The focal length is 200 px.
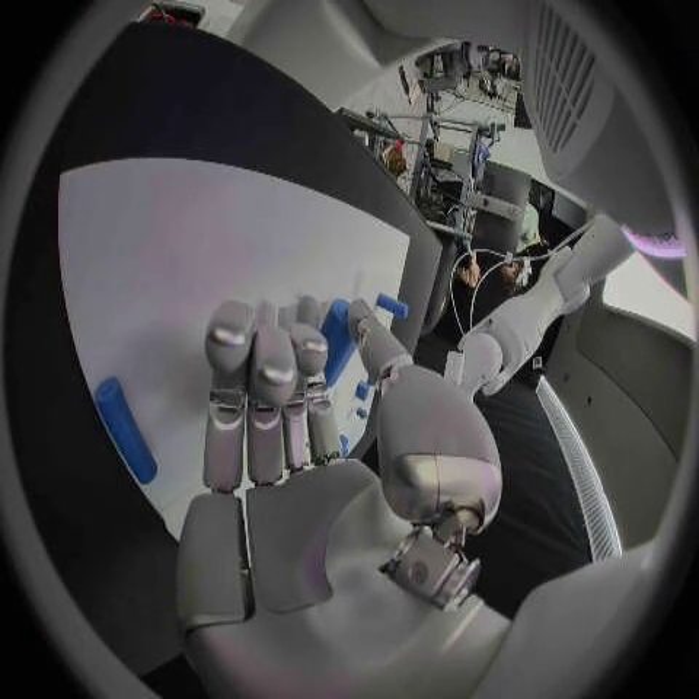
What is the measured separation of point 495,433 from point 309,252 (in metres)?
1.819

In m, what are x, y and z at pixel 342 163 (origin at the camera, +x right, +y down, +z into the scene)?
(-0.001, -0.120, 0.132)

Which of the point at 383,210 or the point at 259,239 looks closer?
the point at 259,239

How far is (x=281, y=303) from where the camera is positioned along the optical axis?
0.133 m

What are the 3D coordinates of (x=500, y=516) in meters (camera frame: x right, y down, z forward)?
(0.860, 0.744, 0.723)

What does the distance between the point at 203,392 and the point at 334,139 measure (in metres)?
0.169

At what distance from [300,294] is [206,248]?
2.97 inches

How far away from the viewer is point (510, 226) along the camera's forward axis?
0.780 metres

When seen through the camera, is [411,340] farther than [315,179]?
Yes

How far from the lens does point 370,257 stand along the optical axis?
0.208 meters

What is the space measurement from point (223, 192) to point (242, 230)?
20mm

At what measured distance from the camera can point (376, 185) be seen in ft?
0.580

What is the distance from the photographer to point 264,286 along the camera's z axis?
0.117m

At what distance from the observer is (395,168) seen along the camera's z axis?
1121 millimetres

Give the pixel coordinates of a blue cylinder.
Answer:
[127,428]

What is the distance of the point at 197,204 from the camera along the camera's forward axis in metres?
0.067

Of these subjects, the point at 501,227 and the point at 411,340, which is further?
the point at 501,227

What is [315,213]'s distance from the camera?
0.129 metres
